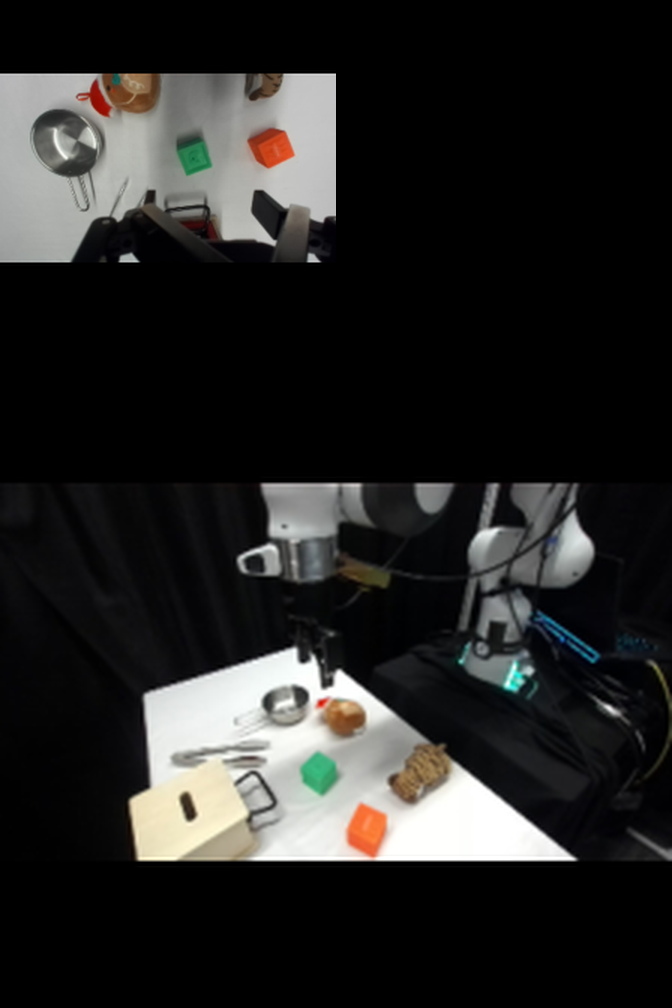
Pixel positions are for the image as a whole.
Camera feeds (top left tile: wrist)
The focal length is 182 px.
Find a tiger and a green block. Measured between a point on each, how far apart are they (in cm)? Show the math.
Tiger: pixel (263, 84), depth ≈ 30.7 cm
Green block: pixel (194, 155), depth ≈ 35.5 cm
Gap across the image ≈ 15.9 cm
Depth gap = 35.5 - 30.7 = 4.8 cm
Total distance = sqrt(gap across the image^2 + depth gap^2) = sqrt(15.9^2 + 4.8^2) = 16.6 cm
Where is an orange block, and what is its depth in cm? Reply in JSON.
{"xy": [270, 147], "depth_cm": 33.8}
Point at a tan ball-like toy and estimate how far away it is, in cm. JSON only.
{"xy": [134, 90], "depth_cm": 29.2}
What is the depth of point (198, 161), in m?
0.361
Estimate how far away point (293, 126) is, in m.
0.380
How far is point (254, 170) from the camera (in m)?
0.408
